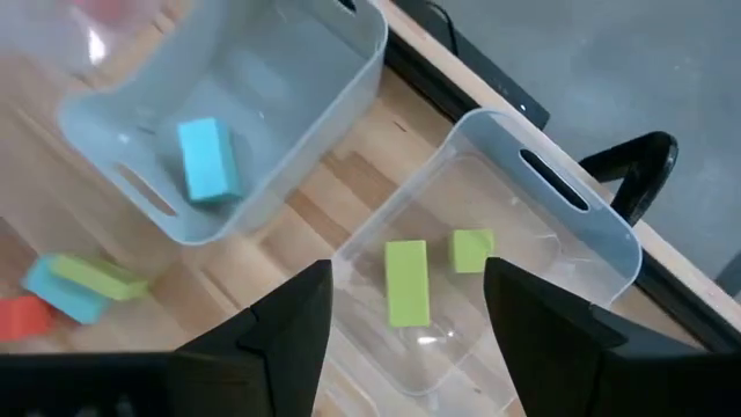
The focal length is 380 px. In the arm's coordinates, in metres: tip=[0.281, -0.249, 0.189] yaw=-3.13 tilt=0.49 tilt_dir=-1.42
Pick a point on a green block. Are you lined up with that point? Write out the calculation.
Green block: pixel (408, 285)
Spot straight below the gripper: (409, 263)
Offset right in the image: about 0.000 m
Offset up in the image: about -0.015 m
Image right, in the arm's axes = (cos(yaw), sin(yaw)) = (cos(-3.13), sin(-3.13)) = (-1.000, -0.012)
Image up, in the arm's axes = (-sin(yaw), cos(yaw)) = (0.012, -1.000)
Move = offset right * image right + offset up * image up = 0.000 * (-1.000, -0.012) + (-0.015) * (0.012, -1.000) = (0.000, 0.015) m
Target = tip + move = (0.281, -0.249) + (0.000, 0.015) = (0.281, -0.234) m
Length of the move = sqrt(0.000^2 + 0.015^2) = 0.015 m
Lined up (within 0.02 m)? 0.015 < 0.02, so yes
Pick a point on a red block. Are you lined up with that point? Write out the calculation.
Red block: pixel (24, 311)
Spot straight below the gripper: (409, 263)
Offset right in the image: about -0.298 m
Offset up in the image: about -0.040 m
Image right, in the arm's axes = (cos(yaw), sin(yaw)) = (cos(-3.13), sin(-3.13)) = (-1.000, -0.012)
Image up, in the arm's axes = (-sin(yaw), cos(yaw)) = (0.012, -1.000)
Move = offset right * image right + offset up * image up = -0.298 * (-1.000, -0.012) + (-0.040) * (0.012, -1.000) = (0.298, 0.044) m
Target = tip + move = (0.281, -0.249) + (0.298, 0.044) = (0.579, -0.205) m
Length of the move = sqrt(0.298^2 + 0.044^2) = 0.301 m
Lined up (within 0.02 m)? 0.301 >= 0.02, so no
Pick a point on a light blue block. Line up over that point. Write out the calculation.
Light blue block: pixel (81, 302)
Spot straight below the gripper: (409, 263)
Offset right in the image: about -0.263 m
Offset up in the image: about -0.034 m
Image right, in the arm's axes = (cos(yaw), sin(yaw)) = (cos(-3.13), sin(-3.13)) = (-1.000, -0.012)
Image up, in the arm's axes = (-sin(yaw), cos(yaw)) = (0.012, -1.000)
Move = offset right * image right + offset up * image up = -0.263 * (-1.000, -0.012) + (-0.034) * (0.012, -1.000) = (0.263, 0.037) m
Target = tip + move = (0.281, -0.249) + (0.263, 0.037) = (0.544, -0.212) m
Length of the move = sqrt(0.263^2 + 0.037^2) = 0.266 m
Lined up to begin with (within 0.02 m)? 0.266 >= 0.02, so no
